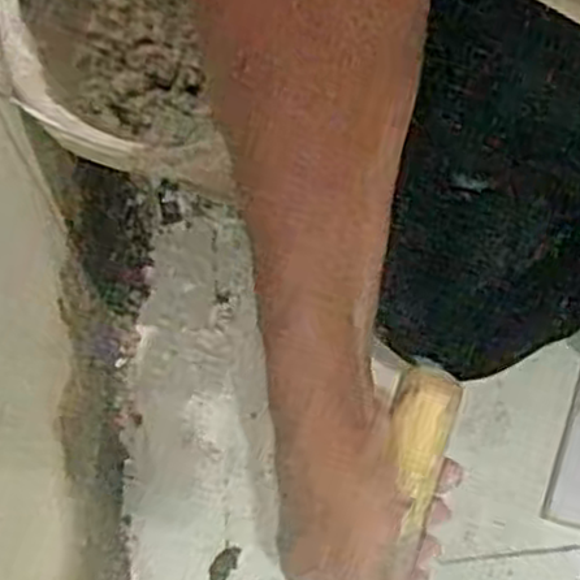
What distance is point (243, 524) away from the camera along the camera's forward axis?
24.92 inches

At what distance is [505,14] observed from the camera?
0.48 metres

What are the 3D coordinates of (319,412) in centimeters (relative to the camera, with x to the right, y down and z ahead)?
(1.3, 5.7, 42.4)

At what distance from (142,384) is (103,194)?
148 millimetres

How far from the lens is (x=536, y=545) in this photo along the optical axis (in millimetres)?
587

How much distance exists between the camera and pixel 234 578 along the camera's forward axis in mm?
619

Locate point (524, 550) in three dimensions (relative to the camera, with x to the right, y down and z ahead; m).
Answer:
(0.157, 0.174, 0.589)

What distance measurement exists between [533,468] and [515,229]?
184mm

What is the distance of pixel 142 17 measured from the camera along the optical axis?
66.4 centimetres

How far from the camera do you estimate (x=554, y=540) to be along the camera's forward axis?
584mm

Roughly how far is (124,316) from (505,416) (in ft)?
0.95

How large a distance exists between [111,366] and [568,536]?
0.35 m

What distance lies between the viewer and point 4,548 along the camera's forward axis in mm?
514

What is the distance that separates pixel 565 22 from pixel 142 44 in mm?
296

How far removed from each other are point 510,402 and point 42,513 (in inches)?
12.21

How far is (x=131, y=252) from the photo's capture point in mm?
735

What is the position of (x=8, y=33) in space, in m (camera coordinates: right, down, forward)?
(-0.164, -0.148, 0.628)

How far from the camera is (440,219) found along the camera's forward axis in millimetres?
530
